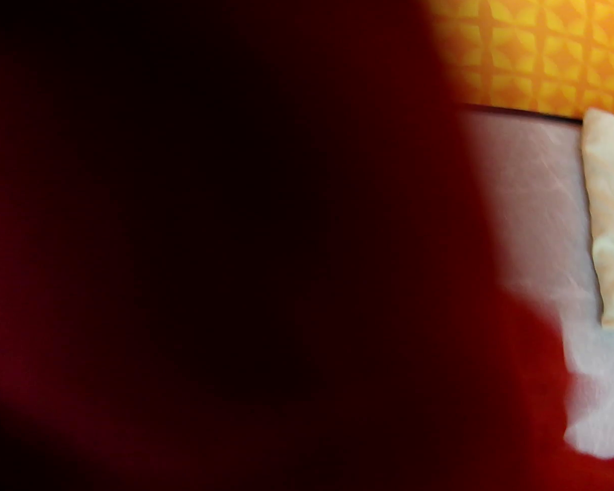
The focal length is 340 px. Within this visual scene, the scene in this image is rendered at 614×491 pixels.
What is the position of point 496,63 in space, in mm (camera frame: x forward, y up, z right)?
(324, 234, 239)

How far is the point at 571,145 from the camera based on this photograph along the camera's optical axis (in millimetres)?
325

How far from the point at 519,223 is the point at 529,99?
0.199m

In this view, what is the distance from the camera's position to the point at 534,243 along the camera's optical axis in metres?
0.288

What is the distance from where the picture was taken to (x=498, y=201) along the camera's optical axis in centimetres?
32.4

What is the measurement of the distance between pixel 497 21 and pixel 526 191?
0.685 feet

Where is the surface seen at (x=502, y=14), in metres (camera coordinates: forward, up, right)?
(0.260, 0.272, 0.225)

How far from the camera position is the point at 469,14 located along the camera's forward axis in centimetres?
27.8

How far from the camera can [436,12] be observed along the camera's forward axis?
29.2 cm

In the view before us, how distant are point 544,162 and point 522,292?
18.2 centimetres

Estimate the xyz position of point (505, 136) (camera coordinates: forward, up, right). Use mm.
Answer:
(364, 144, 258)

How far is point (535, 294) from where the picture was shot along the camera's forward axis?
0.265m

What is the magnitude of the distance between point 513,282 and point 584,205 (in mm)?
150

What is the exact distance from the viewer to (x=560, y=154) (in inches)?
12.81

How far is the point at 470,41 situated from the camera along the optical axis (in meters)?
0.312

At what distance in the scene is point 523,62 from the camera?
12.01 inches
